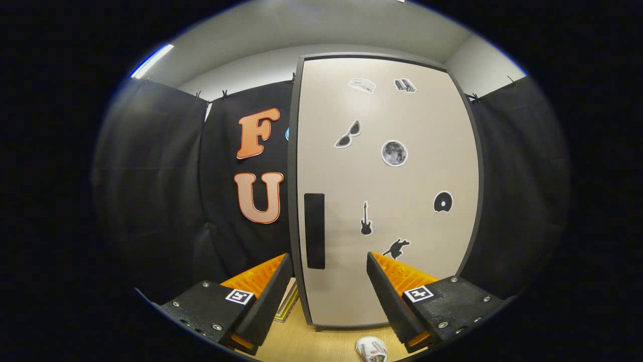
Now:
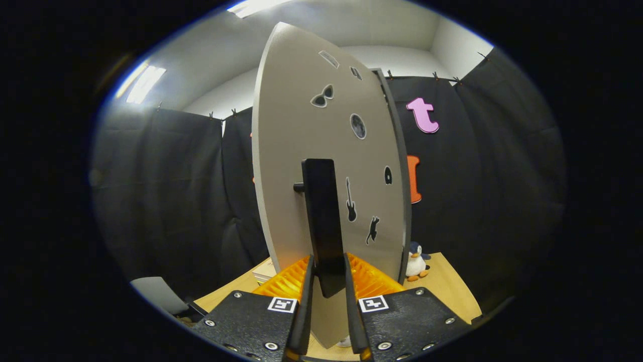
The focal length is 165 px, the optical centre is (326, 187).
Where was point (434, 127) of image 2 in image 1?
hidden
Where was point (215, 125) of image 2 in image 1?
[199, 107]
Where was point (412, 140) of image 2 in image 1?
hidden
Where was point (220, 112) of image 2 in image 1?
[209, 93]
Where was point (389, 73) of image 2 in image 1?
hidden
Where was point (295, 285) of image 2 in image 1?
on the gripper
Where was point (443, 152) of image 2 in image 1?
hidden
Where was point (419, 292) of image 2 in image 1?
on the gripper
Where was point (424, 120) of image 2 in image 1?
hidden
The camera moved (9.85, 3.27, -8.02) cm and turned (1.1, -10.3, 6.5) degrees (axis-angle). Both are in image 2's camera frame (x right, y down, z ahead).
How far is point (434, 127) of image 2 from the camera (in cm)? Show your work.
In image 1: hidden, so can't triangulate
Depth ≈ 76.6 cm
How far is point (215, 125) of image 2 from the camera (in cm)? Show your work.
In image 1: (199, 107)
Lens distortion: too large to triangulate
Depth ≈ 107.9 cm
